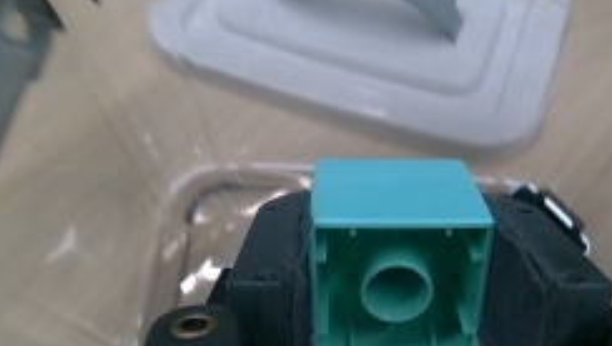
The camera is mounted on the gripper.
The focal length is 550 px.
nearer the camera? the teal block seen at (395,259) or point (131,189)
The teal block seen at (395,259).
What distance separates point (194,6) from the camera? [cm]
22.8 cm.
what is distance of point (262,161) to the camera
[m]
0.297 m.
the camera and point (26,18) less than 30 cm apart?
Yes.
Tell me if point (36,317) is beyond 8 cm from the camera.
Yes.
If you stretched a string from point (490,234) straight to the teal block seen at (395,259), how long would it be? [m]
0.017 m.
